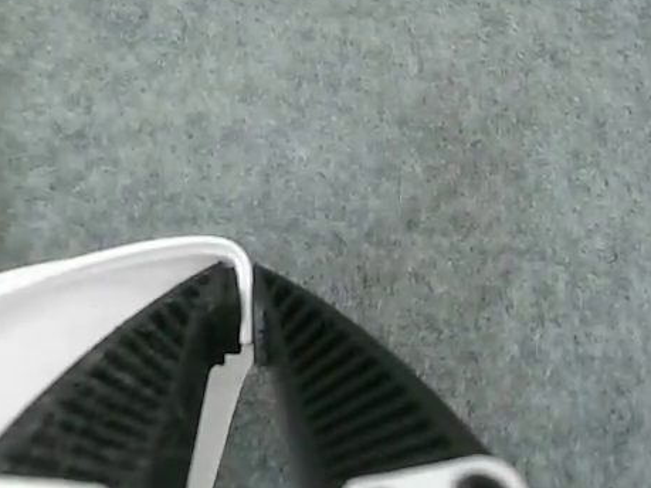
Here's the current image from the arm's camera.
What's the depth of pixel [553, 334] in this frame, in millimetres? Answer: Approximately 205 millimetres.
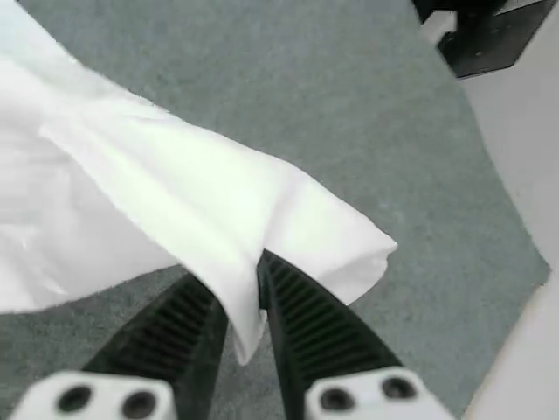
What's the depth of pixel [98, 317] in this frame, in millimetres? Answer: Approximately 287 millimetres.
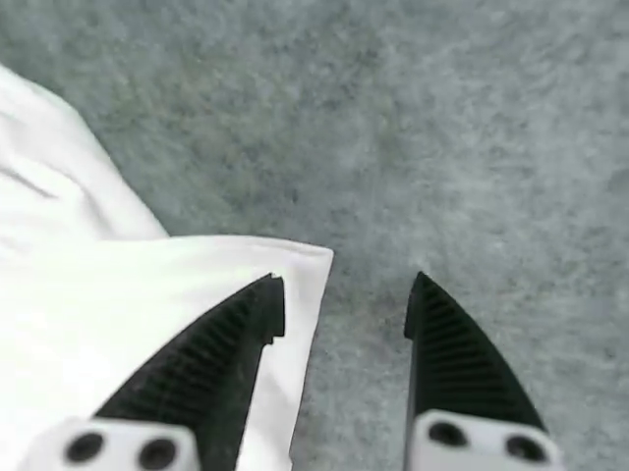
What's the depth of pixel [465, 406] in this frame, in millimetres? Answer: Approximately 81 millimetres.
